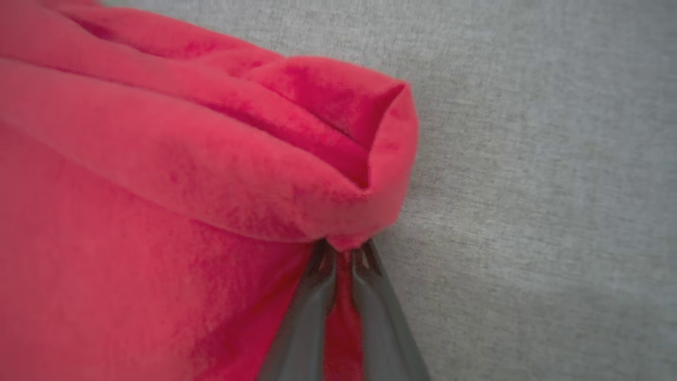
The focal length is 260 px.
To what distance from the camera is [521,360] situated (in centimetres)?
8.6

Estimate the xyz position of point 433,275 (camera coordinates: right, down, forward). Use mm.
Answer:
(34, 30, 90)

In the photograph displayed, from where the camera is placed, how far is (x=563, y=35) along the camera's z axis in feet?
0.311

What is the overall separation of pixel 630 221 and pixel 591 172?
0.070 feet

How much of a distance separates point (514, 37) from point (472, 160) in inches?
2.02

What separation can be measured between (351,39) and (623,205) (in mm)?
115

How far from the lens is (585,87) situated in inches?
3.61

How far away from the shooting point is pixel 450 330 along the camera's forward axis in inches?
3.51

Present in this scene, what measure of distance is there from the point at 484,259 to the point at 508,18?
0.091 meters

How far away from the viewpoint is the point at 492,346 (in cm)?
8.7

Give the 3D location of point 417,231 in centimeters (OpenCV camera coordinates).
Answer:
(2.8, 1.5, 9.2)

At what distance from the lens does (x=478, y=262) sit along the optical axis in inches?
3.50

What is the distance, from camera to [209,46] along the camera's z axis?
99mm

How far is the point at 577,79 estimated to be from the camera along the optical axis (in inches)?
3.63

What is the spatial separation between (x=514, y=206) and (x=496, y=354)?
0.051m

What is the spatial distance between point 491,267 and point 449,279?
15 millimetres

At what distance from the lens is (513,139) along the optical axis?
0.091 meters

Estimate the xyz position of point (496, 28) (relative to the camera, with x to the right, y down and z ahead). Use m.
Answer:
(0.061, -0.061, 0.097)
